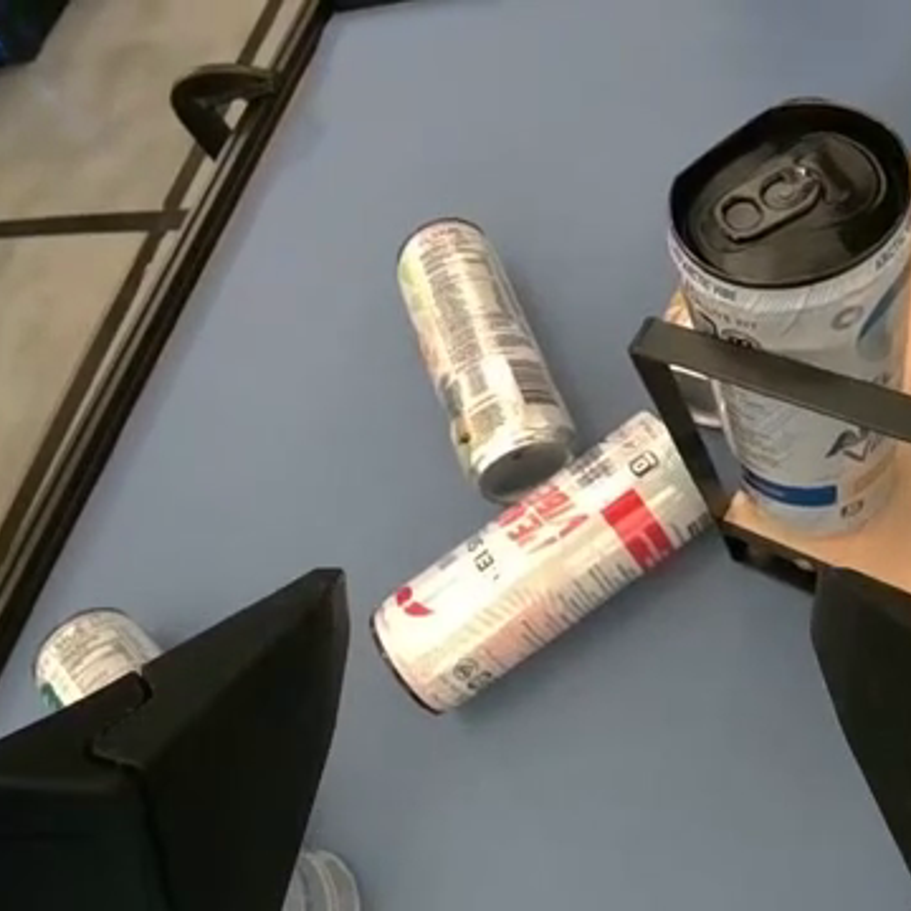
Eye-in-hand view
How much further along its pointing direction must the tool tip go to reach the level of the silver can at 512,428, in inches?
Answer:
10.2 inches.
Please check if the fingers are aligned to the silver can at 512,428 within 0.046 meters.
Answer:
No.
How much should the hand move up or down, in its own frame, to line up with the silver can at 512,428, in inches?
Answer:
2.3 inches down.
